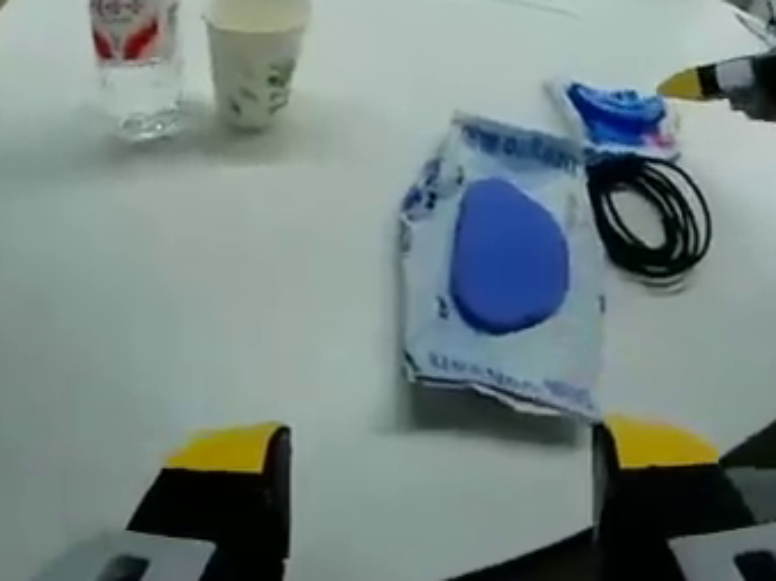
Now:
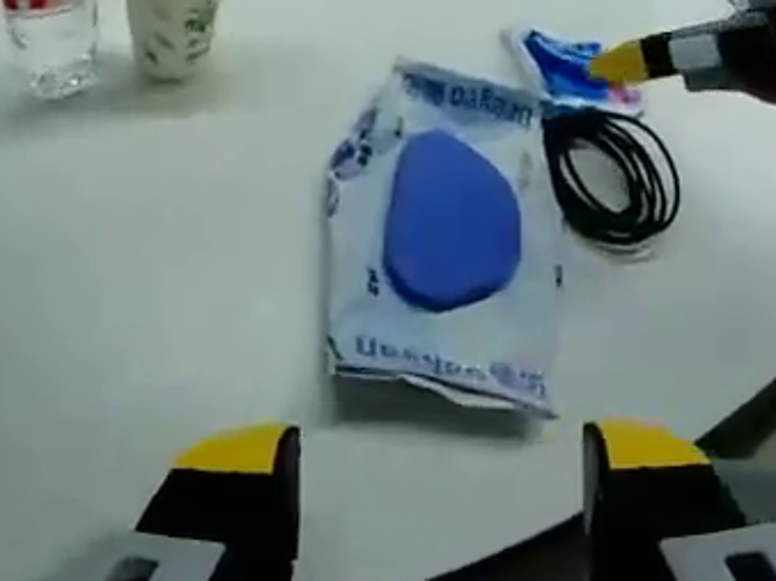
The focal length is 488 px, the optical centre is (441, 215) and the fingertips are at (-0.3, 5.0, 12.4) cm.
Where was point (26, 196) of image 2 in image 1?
[118, 229]
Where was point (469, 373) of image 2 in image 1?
[526, 385]
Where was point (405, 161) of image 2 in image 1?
[466, 205]
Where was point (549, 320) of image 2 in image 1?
[595, 342]
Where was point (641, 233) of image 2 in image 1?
[676, 267]
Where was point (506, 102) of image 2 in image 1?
[553, 150]
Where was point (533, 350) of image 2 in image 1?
[581, 367]
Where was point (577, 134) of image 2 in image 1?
[618, 178]
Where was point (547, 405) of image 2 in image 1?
[594, 414]
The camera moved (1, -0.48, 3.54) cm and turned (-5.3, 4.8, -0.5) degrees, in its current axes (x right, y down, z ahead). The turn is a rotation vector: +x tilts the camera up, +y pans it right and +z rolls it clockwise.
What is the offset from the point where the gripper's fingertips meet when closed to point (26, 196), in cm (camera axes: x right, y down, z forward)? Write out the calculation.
Match in image 1: (118, 229)
Lens distortion: too large to triangulate
Estimated depth ≈ 17.8 cm
Right of the camera ≈ -20.8 cm
Down from the camera ≈ -1.0 cm
From the fingertips = (right, down, depth) − fingertips = (-20.8, -1.0, 17.8) − (-0.3, 5.0, 12.4) = (-20.5, -6.0, 5.4) cm
If I closed now, would that point be between the fingertips? no
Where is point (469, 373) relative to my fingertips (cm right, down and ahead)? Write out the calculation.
Match in image 1: (526, 385)
Lens distortion: too large to triangulate
Estimated depth ≈ 20.1 cm
Right of the camera ≈ 1.2 cm
Down from the camera ≈ 6.7 cm
From the fingertips = (right, down, depth) − fingertips = (1.2, 6.7, 20.1) − (-0.3, 5.0, 12.4) = (1.5, 1.7, 7.7) cm
If I closed now, would that point be between the fingertips? no
